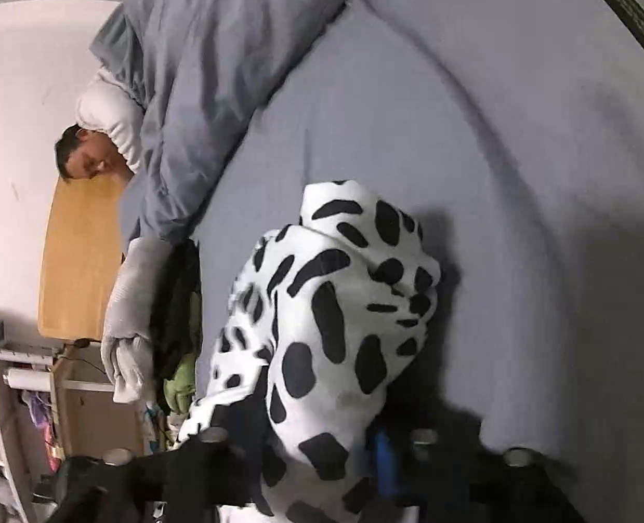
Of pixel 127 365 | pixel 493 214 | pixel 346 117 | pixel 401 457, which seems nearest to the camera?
pixel 401 457

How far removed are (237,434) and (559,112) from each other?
0.482 ft

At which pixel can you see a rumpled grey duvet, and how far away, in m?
(219, 42), 0.252 m

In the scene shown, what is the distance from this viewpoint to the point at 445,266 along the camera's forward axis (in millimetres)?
114

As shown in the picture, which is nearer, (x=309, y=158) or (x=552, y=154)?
(x=552, y=154)

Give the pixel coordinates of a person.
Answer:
[103,136]

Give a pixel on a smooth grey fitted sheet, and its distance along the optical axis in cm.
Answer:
(494, 146), 10.2 cm

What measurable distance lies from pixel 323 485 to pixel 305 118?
0.228 metres

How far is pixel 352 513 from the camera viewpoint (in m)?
0.084

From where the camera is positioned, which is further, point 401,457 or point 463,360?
point 463,360

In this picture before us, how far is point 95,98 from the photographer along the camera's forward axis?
59.4cm

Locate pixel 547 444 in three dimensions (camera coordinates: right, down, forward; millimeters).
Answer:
(70, 54, 67)

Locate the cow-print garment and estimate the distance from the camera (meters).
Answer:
(342, 323), 0.084 meters

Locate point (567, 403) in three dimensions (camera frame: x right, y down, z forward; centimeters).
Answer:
(7.4, 4.0, 6.7)

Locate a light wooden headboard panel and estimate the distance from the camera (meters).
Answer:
(77, 260), 0.879 meters

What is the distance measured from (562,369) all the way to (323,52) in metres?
0.260

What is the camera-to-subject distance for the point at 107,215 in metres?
0.959

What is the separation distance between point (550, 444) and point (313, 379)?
0.078 m

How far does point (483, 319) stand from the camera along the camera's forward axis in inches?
3.84

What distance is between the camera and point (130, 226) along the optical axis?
608mm

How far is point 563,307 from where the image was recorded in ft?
0.246

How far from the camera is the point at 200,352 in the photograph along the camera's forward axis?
1.188 feet
